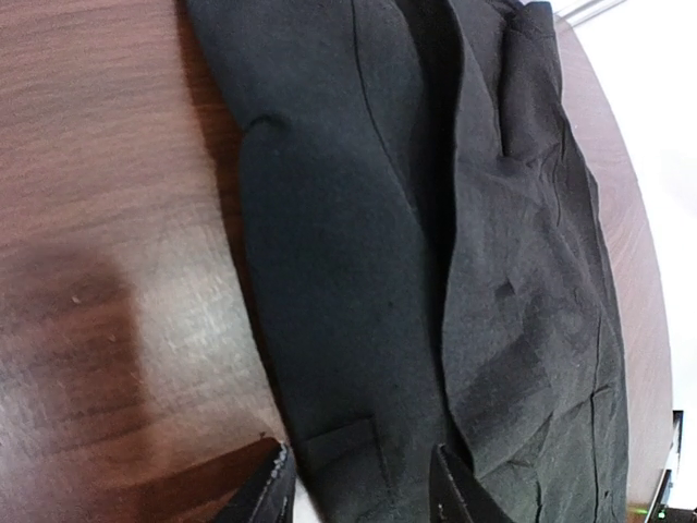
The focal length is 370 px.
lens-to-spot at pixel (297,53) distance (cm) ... 9.3
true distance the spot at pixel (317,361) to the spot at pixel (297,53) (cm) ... 8.7
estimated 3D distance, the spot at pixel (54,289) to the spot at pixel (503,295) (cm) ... 14.9
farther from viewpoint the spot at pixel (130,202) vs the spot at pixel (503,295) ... spot at pixel (503,295)
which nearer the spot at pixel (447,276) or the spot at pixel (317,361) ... spot at pixel (317,361)
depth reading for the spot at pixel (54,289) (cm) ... 6.9
